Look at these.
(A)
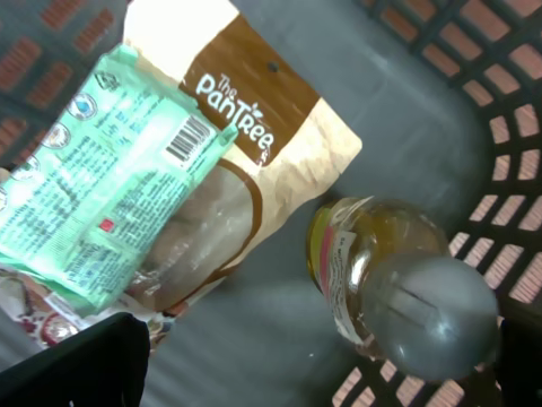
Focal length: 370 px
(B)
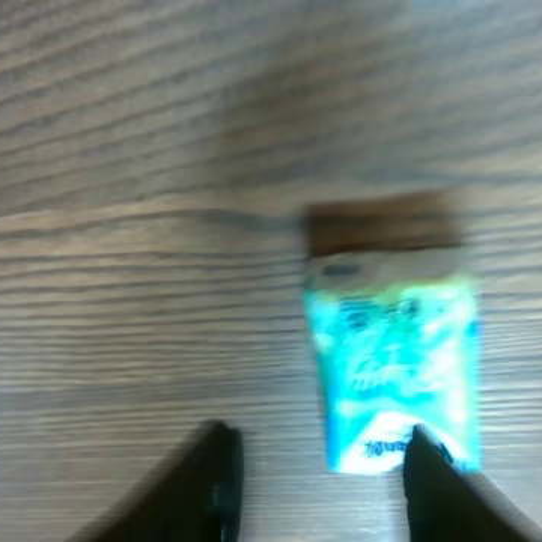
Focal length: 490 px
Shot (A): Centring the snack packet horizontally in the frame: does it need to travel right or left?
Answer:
right
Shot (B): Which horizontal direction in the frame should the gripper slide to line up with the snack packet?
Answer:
right
